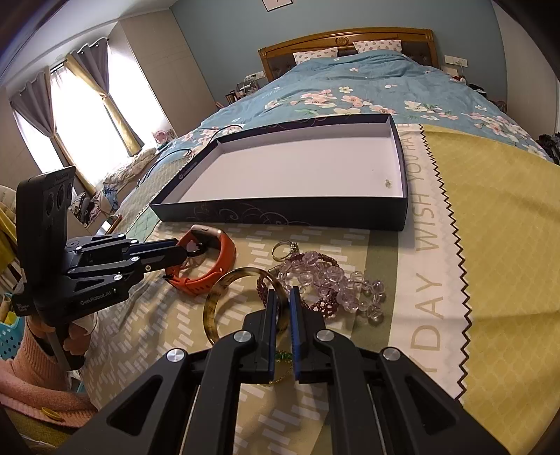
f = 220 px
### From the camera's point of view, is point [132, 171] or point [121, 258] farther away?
point [132, 171]

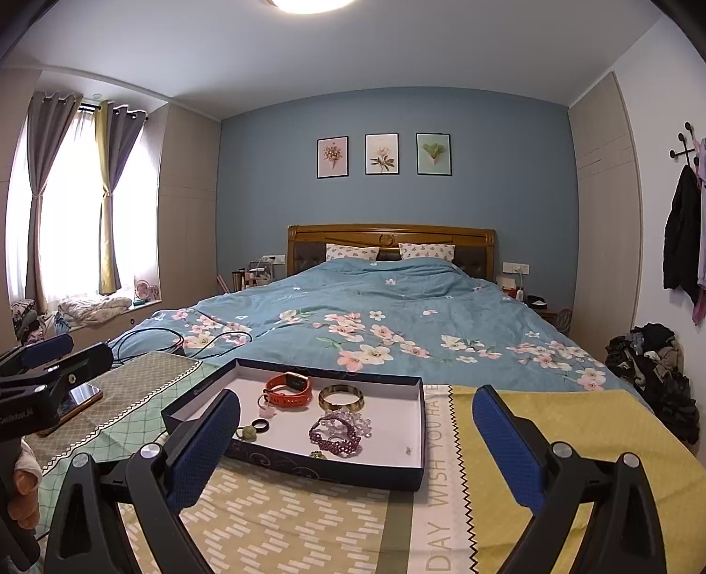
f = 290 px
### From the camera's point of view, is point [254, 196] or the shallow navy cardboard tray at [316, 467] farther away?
point [254, 196]

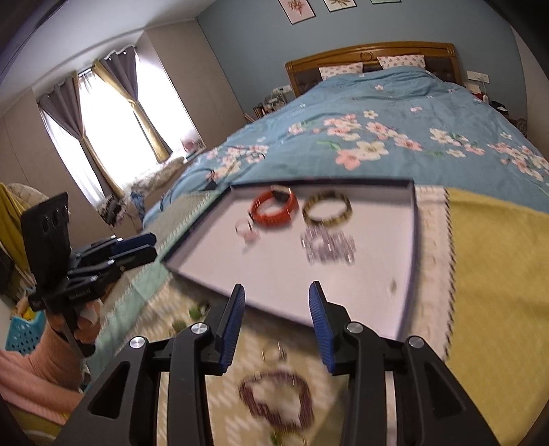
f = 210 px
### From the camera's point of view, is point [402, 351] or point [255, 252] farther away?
point [255, 252]

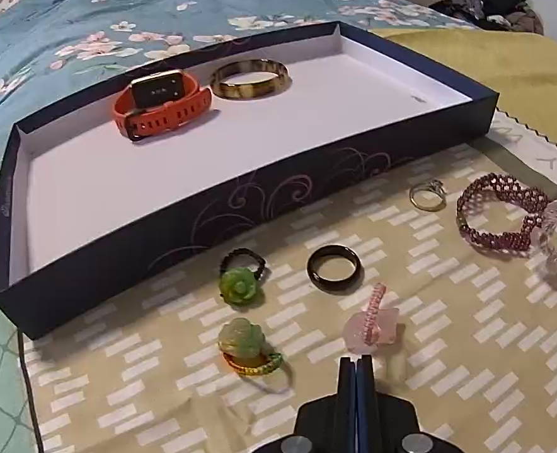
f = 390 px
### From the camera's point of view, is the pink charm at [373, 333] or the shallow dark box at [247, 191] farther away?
the shallow dark box

